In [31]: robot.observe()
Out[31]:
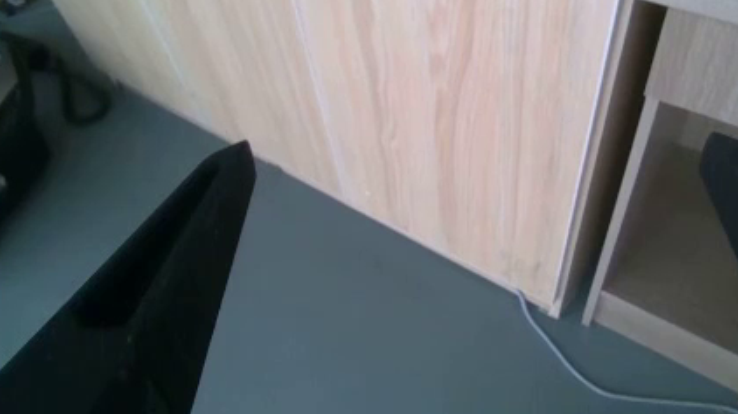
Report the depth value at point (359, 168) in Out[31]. approx. 39.3 inches
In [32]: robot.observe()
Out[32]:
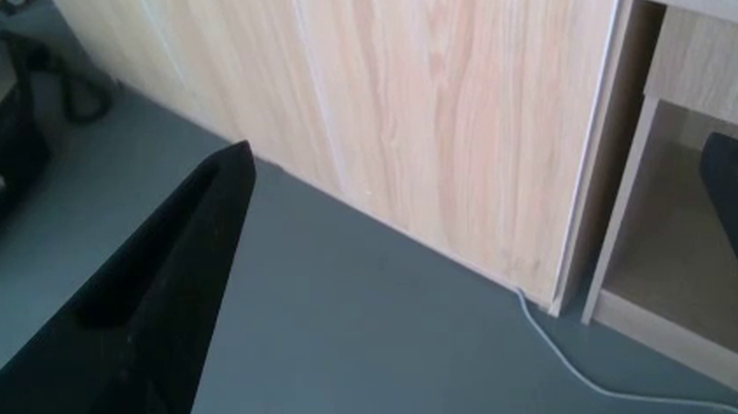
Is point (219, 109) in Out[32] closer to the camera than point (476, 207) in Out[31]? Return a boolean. false
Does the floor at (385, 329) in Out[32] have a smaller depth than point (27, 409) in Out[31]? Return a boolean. false
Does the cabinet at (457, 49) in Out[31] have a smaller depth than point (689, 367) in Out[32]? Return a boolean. true
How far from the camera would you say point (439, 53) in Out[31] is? approx. 27.1 inches
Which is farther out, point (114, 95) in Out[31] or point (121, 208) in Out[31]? point (114, 95) in Out[31]
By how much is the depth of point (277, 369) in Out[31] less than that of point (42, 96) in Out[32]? 19.0 inches
